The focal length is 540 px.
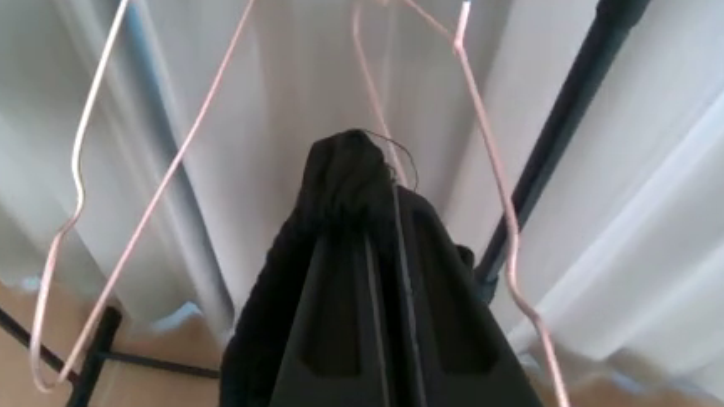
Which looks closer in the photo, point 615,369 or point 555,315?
point 555,315

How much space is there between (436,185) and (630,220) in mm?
261

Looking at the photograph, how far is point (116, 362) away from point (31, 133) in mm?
746

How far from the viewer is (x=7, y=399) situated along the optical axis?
1.239m

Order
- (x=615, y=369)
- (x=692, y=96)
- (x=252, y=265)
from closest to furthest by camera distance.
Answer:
1. (x=692, y=96)
2. (x=252, y=265)
3. (x=615, y=369)

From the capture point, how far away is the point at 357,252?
0.097 m

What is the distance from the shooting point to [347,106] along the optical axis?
2.204 ft

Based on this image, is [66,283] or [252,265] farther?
[66,283]

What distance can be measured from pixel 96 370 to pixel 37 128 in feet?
2.477

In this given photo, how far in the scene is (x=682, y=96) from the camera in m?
0.567

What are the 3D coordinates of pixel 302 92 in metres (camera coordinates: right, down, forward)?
(-0.069, -0.126, 0.627)

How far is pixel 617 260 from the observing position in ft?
2.779

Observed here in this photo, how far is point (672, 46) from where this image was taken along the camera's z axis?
53.5 cm

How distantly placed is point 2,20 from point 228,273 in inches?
21.34

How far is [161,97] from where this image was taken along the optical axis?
66.1 cm

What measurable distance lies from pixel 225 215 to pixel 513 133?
0.458 m

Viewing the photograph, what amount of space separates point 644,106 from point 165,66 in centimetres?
52.4

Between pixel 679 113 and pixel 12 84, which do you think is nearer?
pixel 679 113

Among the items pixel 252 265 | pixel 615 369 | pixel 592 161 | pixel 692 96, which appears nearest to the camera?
pixel 692 96

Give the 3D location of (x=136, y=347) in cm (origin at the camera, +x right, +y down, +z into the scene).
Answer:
(-57.0, 36.5, 133.5)

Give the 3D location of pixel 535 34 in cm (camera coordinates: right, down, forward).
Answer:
(17.0, -16.6, 55.2)

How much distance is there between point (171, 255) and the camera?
1007mm

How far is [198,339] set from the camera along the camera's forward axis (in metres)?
1.362
